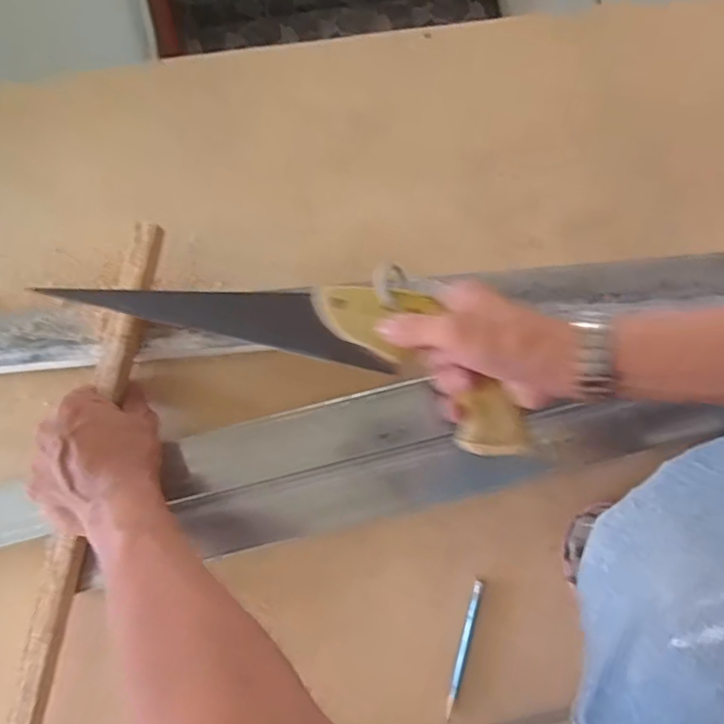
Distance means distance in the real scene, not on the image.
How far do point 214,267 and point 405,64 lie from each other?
0.889ft

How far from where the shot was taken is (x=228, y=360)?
529mm

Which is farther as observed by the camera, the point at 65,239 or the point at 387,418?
the point at 65,239

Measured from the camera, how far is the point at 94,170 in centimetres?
54.7

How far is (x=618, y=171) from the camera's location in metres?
0.566

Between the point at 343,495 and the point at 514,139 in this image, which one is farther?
the point at 514,139

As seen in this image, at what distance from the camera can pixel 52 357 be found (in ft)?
1.613

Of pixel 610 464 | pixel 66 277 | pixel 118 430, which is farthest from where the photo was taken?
pixel 66 277

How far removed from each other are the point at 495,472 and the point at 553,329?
0.506ft

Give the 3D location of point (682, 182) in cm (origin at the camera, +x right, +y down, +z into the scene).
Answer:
(30.7, -17.2, 56.6)

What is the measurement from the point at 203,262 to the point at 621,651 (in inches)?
18.34

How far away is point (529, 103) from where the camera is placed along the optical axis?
1.803ft

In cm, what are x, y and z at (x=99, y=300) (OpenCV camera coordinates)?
(-21.0, -4.9, 47.3)

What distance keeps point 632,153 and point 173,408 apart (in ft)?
1.598

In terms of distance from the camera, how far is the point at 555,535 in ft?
1.611

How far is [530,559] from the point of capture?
0.494 meters

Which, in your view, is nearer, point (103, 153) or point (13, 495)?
point (13, 495)

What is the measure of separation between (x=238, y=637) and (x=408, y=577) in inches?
9.04

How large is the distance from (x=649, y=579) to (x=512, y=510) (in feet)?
1.122

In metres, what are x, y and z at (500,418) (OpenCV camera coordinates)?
(0.098, 0.040, 0.418)

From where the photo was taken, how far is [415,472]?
484mm

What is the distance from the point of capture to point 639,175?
566mm

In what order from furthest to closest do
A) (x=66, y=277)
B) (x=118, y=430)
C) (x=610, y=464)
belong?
(x=66, y=277) > (x=610, y=464) > (x=118, y=430)
